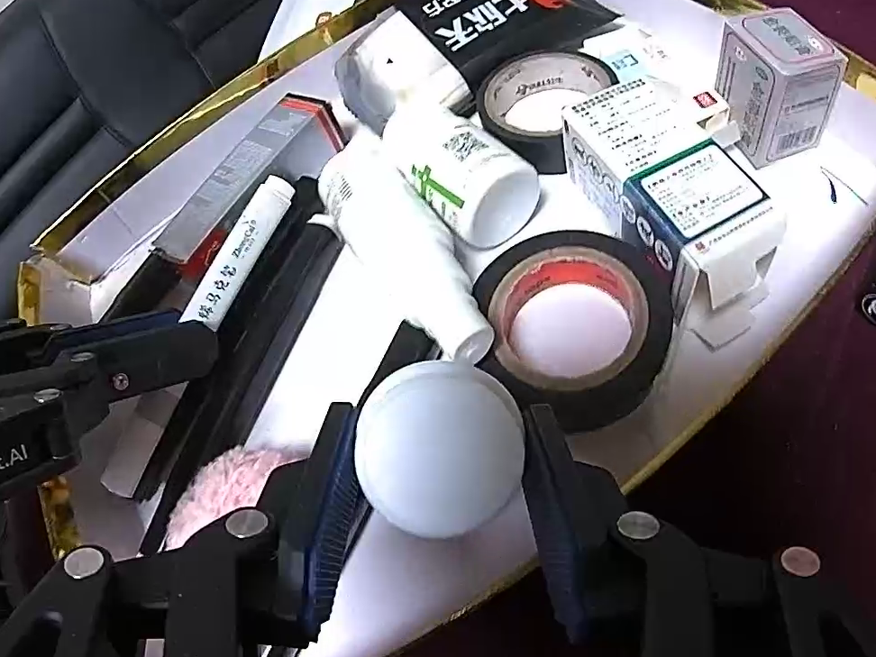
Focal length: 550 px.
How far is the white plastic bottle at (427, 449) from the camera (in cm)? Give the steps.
Real size ≈ 3.0 cm
Opposite edges: (355, 446), (524, 453)
Apparent size = √((524 − 355)² + (453 − 446)²) = 169 px
Distance = focal length × real size ÷ apparent size = 550 × 3.0 ÷ 169 = 9.8 cm
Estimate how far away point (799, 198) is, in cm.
16.6
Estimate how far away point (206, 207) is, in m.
0.208
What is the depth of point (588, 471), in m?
0.091
